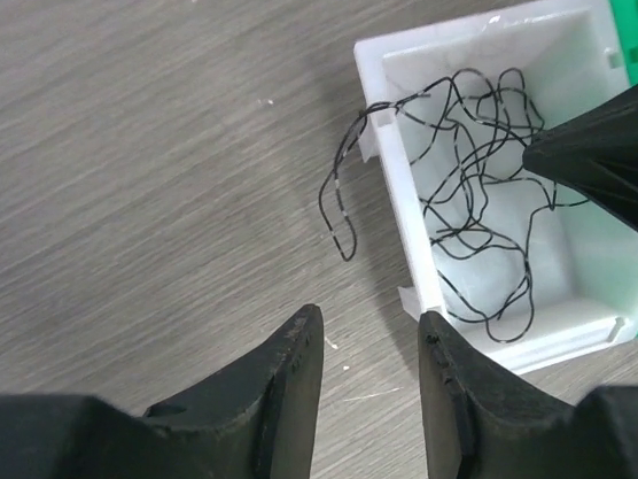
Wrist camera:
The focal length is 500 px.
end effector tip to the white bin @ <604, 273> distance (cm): 17.9
